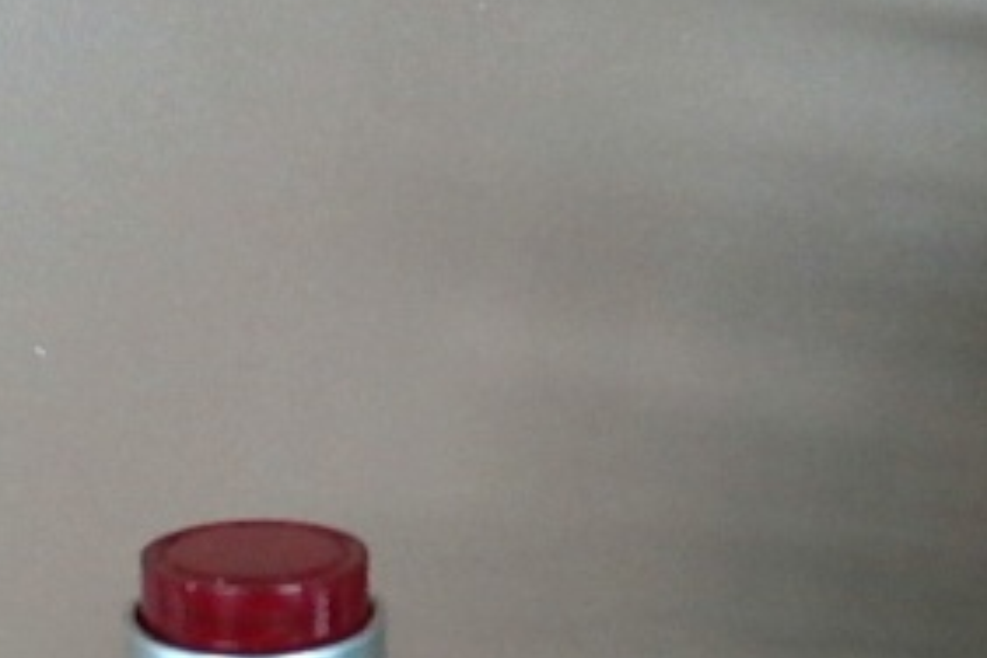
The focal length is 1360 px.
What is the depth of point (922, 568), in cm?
36.8
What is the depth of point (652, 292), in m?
0.347
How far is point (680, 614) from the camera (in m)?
0.371
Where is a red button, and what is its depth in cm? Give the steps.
Pixel: (232, 589)
Opposite edges: (141, 588), (365, 588)
Size in the image = 365 - 141 = 224 px
Real size ≈ 2.2 cm
Distance = focal length × real size / size in the image = 1360 × 2.2 / 224 = 13.4 cm
